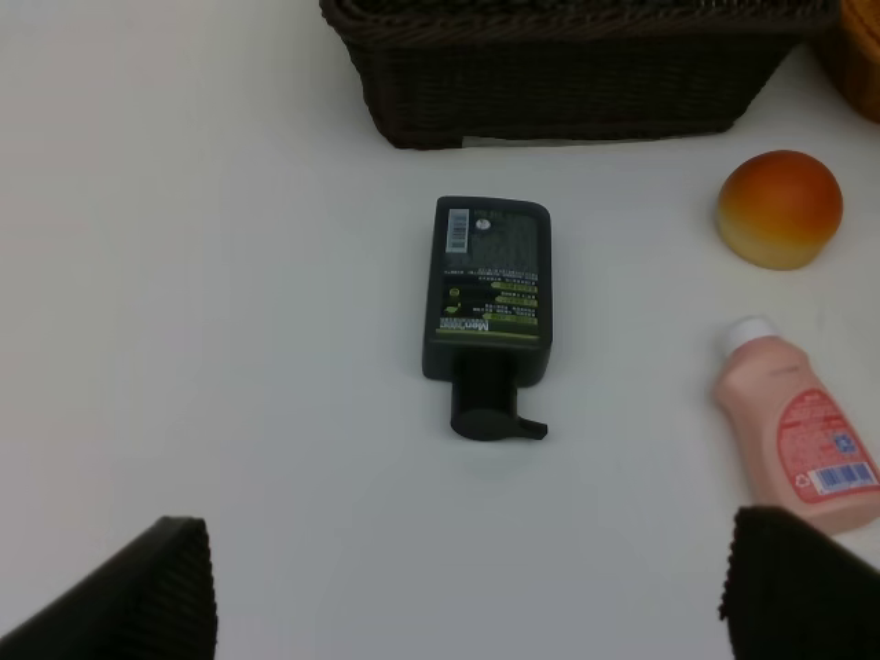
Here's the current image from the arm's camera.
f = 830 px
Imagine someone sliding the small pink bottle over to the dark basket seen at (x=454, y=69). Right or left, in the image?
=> left
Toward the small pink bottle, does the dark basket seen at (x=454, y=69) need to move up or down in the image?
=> down
